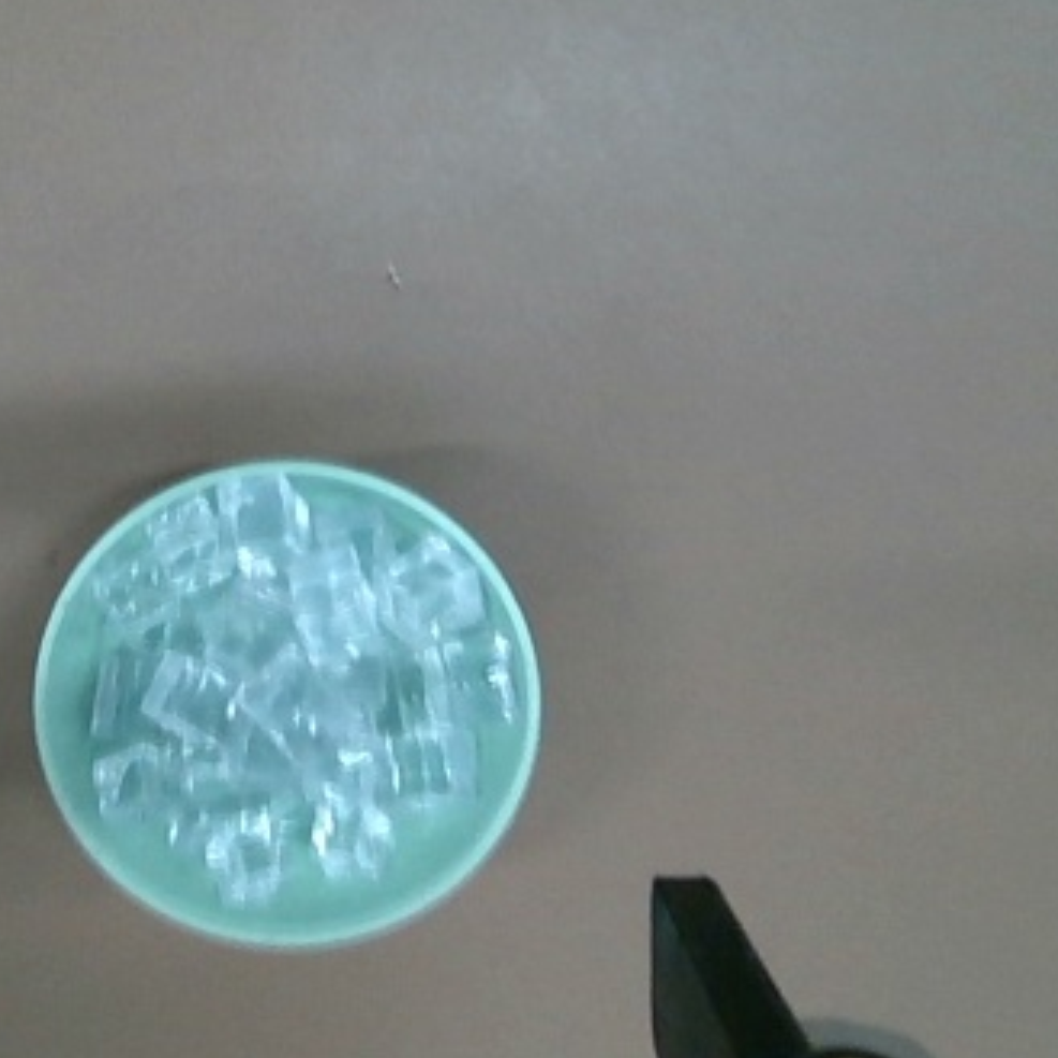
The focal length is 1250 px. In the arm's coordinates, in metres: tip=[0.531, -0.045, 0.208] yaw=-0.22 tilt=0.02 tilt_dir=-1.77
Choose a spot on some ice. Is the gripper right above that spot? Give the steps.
Ice: at (265, 512)
Where the gripper would land: (321, 583)
Gap right in the image ~ -0.015 m
Gap up in the image ~ 0.020 m
Image right, in the arm's axes = (cos(yaw), sin(yaw)) = (cos(-0.22), sin(-0.22)) = (0.976, -0.218)
Image up, in the arm's axes = (-sin(yaw), cos(yaw)) = (0.218, 0.976)
Move = gap right * image right + gap up * image up = -0.015 * (0.976, -0.218) + 0.020 * (0.218, 0.976) = (-0.010, 0.023) m
Target = tip + move = (0.531, -0.045) + (-0.010, 0.023) = (0.521, -0.022) m
Distance to move = sqrt((-0.010)**2 + 0.023**2) = 0.025 m
Lined up (within 0.02 m)? 0.025 >= 0.02, so no
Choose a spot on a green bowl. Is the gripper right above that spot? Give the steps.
Green bowl: at (442, 850)
Where the gripper would land: (321, 583)
Gap right in the image ~ 0.032 m
Gap up in the image ~ -0.075 m
Image right, in the arm's axes = (cos(yaw), sin(yaw)) = (cos(-0.22), sin(-0.22)) = (0.976, -0.218)
Image up, in the arm's axes = (-sin(yaw), cos(yaw)) = (0.218, 0.976)
Move = gap right * image right + gap up * image up = 0.032 * (0.976, -0.218) + (-0.075) * (0.218, 0.976) = (0.015, -0.080) m
Target = tip + move = (0.531, -0.045) + (0.015, -0.080) = (0.546, -0.125) m
Distance to move = sqrt(0.015**2 + (-0.080)**2) = 0.081 m
Lined up (within 0.02 m)? 0.081 >= 0.02, so no
